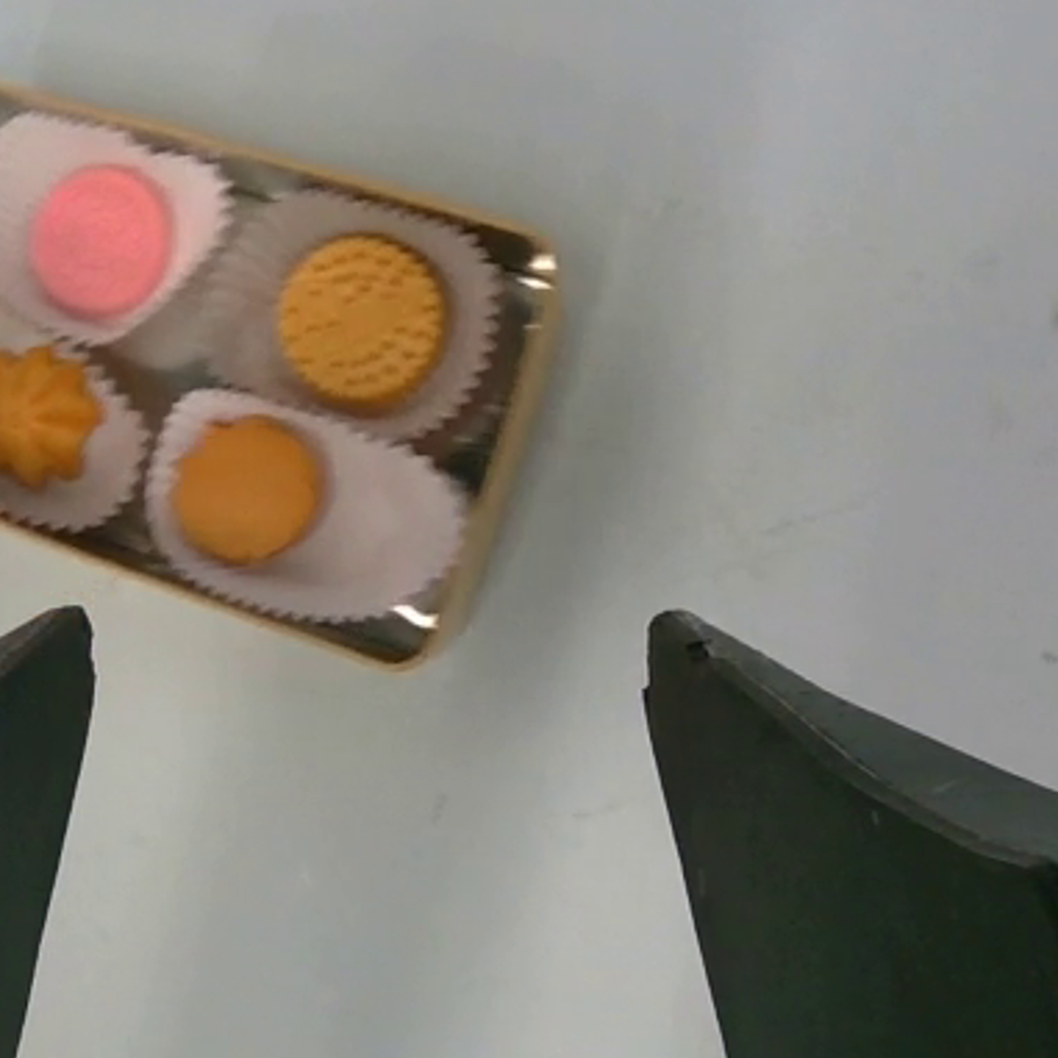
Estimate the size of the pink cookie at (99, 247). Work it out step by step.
True size ≈ 4.6 cm
Opposite edges: (99, 165), (99, 317)
Size in the image = 317 - 165 = 152 px
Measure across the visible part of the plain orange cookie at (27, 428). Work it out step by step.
True size ≈ 3.8 cm
Opposite edges: (10, 473), (55, 357)
Size in the image = sqrt((55 - 10)^2 + (473 - 357)^2) = 124 px
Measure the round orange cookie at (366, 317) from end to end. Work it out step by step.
True size ≈ 4.7 cm
Opposite edges: (303, 381), (423, 261)
Size in the image = sqrt((423 - 303)^2 + (381 - 261)^2) = 170 px
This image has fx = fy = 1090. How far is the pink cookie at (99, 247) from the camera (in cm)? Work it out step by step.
Depth = focal length * true size / size in the image = 1090 * 4.6 / 152 = 33.0 cm
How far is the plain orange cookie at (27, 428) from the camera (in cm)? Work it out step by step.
Depth = focal length * true size / size in the image = 1090 * 3.8 / 124 = 33.4 cm
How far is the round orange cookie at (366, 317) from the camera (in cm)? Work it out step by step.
Depth = focal length * true size / size in the image = 1090 * 4.7 / 170 = 30.1 cm
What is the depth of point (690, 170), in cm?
30.3
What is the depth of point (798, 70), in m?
0.298
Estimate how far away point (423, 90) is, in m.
0.321
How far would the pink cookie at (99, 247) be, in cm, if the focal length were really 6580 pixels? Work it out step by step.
Depth = focal length * true size / size in the image = 6580 * 4.6 / 152 = 199.1 cm
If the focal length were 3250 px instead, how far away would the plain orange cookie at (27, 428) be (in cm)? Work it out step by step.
Depth = focal length * true size / size in the image = 3250 * 3.8 / 124 = 99.6 cm
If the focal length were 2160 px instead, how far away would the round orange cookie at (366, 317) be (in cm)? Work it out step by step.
Depth = focal length * true size / size in the image = 2160 * 4.7 / 170 = 59.7 cm
